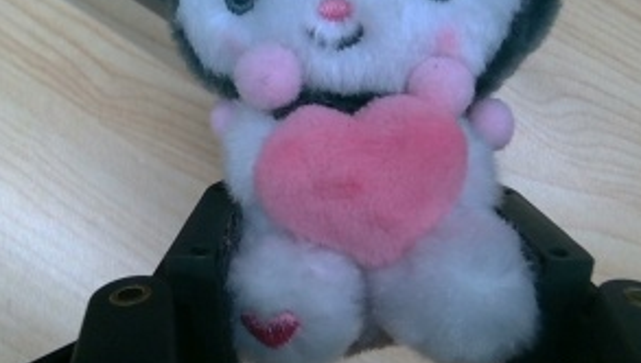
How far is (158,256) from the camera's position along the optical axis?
18.4 cm

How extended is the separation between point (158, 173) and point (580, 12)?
0.623 ft

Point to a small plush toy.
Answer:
(364, 141)

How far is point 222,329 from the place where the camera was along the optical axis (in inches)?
2.99

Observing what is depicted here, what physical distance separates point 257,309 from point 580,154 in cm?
17.9

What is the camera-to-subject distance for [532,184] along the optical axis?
201mm

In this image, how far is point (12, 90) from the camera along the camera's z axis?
18.2cm

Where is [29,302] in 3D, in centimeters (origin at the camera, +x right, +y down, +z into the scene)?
(-11.1, 4.6, 17.9)

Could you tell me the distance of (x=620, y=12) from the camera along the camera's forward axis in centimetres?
20.8

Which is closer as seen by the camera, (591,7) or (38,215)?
(38,215)

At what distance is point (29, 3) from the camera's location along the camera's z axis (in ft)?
0.604

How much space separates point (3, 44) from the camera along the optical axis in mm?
182

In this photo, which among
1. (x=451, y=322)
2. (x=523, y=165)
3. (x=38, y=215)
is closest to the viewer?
(x=451, y=322)

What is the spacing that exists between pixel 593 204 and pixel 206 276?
187 millimetres

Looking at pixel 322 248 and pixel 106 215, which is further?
pixel 106 215

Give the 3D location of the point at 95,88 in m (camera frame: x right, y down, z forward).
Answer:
(-0.087, -0.036, 0.185)

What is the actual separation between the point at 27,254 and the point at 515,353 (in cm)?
17.8

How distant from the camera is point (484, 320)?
7.0cm
